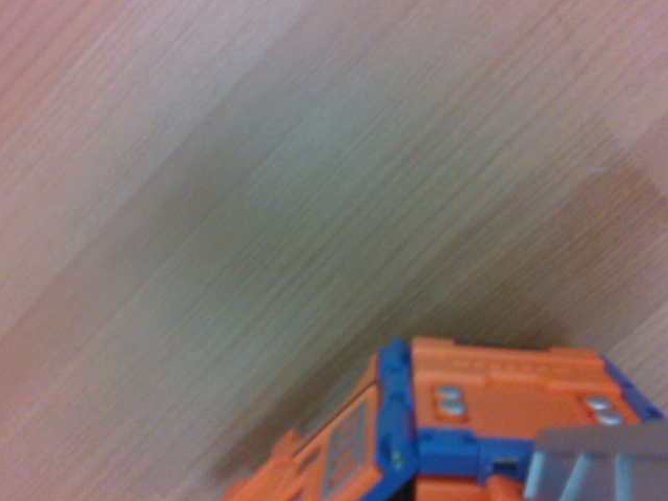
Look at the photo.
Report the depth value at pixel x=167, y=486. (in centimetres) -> ~14.6 centimetres
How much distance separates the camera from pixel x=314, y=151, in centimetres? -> ~13.1 centimetres
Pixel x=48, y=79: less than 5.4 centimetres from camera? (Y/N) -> N
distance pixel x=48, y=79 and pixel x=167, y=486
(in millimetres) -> ~92 millimetres
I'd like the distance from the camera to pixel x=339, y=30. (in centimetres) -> ~12.6 centimetres
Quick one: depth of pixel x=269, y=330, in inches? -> ~5.5 inches
